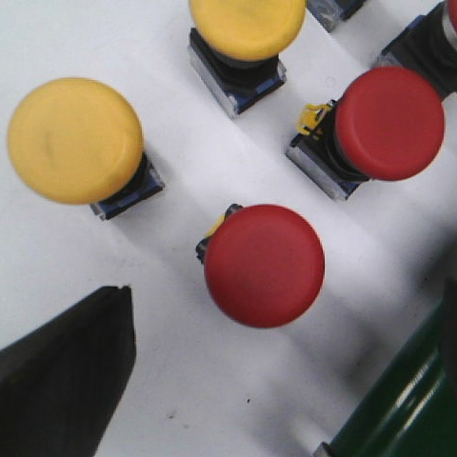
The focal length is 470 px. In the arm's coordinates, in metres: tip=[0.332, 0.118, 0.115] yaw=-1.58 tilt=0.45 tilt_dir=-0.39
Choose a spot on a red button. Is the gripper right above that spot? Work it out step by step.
Red button: at (264, 259)
Going straight down, the gripper lands at: (266, 320)
Offset right in the image: about -0.001 m
Offset up in the image: about 0.019 m
Image right, in the arm's axes = (cos(yaw), sin(yaw)) = (cos(-1.58), sin(-1.58)) = (-0.009, -1.000)
Image up, in the arm's axes = (-sin(yaw), cos(yaw)) = (1.000, -0.009)
Move = offset right * image right + offset up * image up = -0.001 * (-0.009, -1.000) + 0.019 * (1.000, -0.009) = (0.019, 0.001) m
Target = tip + move = (0.332, 0.118) + (0.019, 0.001) = (0.351, 0.119) m
Distance to move = sqrt(0.019^2 + 0.001^2) = 0.019 m
Lined up (within 0.02 m)? 0.019 < 0.02, so yes
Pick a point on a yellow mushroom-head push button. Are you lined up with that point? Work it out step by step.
Yellow mushroom-head push button: at (239, 37)
Going straight down, the gripper lands at: (266, 320)
Offset right in the image: about -0.011 m
Offset up in the image: about 0.090 m
Image right, in the arm's axes = (cos(yaw), sin(yaw)) = (cos(-1.58), sin(-1.58)) = (-0.009, -1.000)
Image up, in the arm's axes = (-sin(yaw), cos(yaw)) = (1.000, -0.009)
Move = offset right * image right + offset up * image up = -0.011 * (-0.009, -1.000) + 0.090 * (1.000, -0.009) = (0.090, 0.010) m
Target = tip + move = (0.332, 0.118) + (0.090, 0.010) = (0.422, 0.128) m
Distance to move = sqrt(0.090^2 + 0.010^2) = 0.091 m
Lined up (within 0.02 m)? 0.091 >= 0.02, so no
